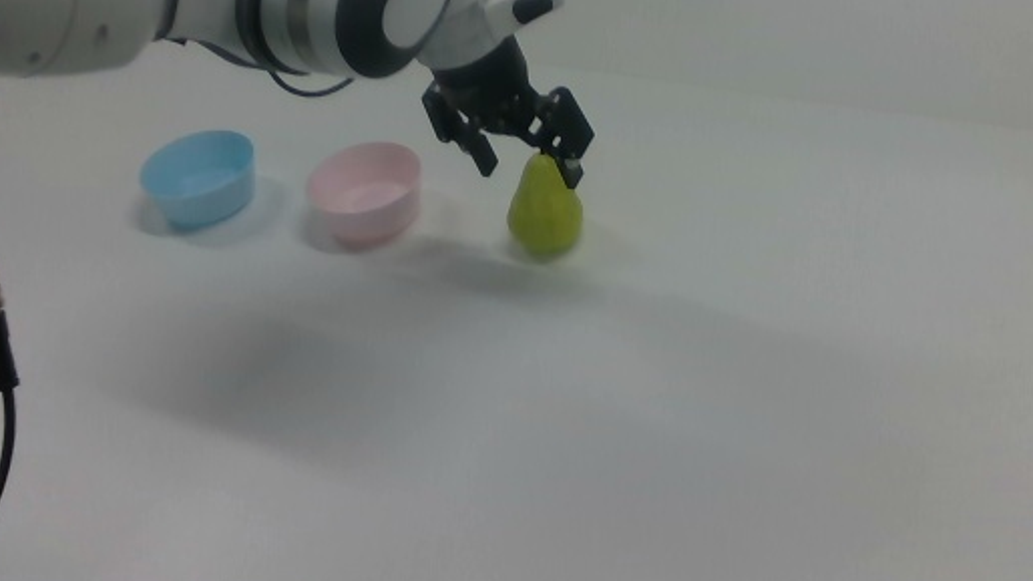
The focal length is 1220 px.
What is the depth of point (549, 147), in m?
1.028
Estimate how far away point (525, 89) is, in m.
1.005
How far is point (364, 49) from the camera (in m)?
0.837
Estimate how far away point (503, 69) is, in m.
0.979
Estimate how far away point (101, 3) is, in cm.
64.7
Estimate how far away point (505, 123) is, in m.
1.019
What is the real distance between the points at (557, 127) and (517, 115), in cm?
3.8
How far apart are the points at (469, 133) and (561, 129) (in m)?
0.098
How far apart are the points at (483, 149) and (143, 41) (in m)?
0.456
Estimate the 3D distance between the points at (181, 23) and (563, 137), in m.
0.325
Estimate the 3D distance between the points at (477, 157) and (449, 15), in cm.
20.6
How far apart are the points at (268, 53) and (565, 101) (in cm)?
25.2
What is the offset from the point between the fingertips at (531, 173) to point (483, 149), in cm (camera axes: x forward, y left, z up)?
0.9, 4.4, 2.1
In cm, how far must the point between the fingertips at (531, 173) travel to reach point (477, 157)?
5.1
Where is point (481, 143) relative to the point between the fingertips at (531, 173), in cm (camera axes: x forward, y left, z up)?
0.6, 4.5, 2.7
